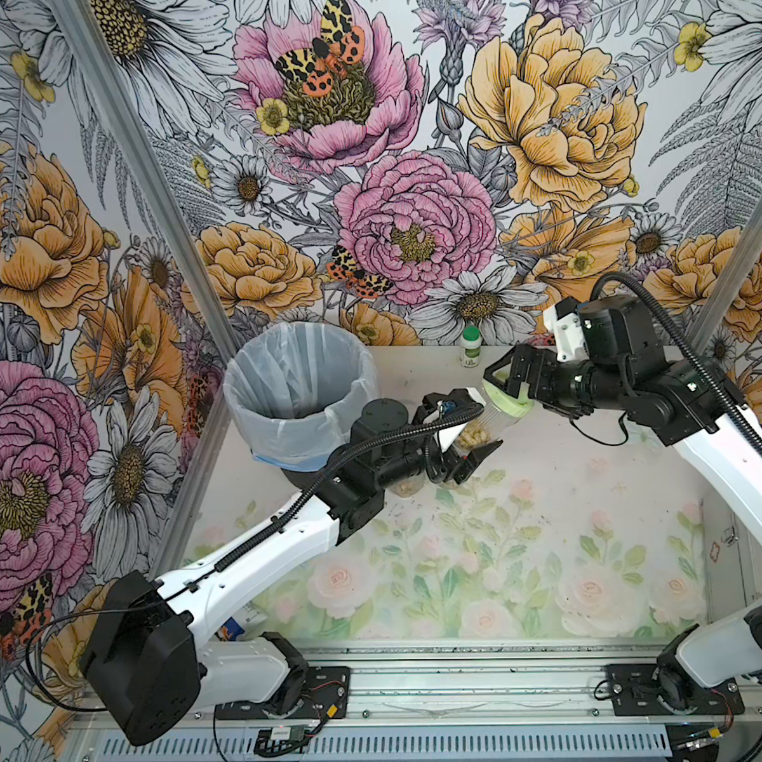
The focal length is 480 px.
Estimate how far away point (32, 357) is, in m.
0.660
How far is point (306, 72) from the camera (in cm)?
80.2
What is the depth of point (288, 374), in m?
0.948
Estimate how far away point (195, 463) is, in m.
1.085
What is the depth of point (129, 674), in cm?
42.5
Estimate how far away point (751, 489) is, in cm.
43.2
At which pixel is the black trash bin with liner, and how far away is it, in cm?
(286, 380), 93.3 cm
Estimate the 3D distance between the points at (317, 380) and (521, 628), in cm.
60.2
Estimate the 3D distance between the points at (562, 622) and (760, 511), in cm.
48.9
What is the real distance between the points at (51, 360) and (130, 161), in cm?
40.5
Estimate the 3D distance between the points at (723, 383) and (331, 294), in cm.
89.3
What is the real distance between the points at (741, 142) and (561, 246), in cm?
36.4
